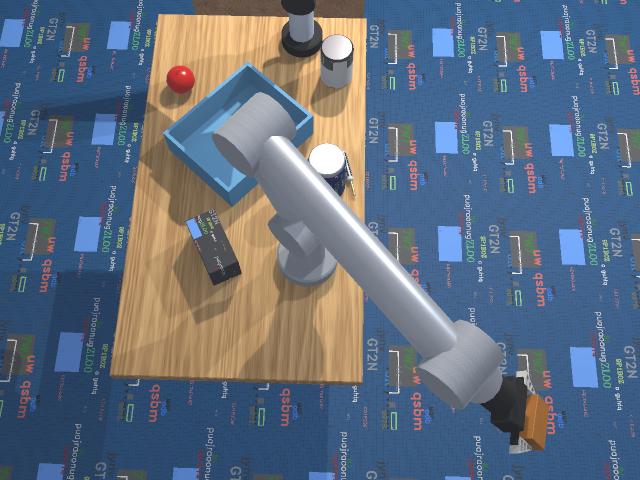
The scene depth at the point at column 478, row 264 is 251 cm.
The camera is separated from the can @ column 336, row 61 by 169 cm.
Of the box @ column 213, row 247 and the block @ column 535, row 422, the camera is closer to the block.
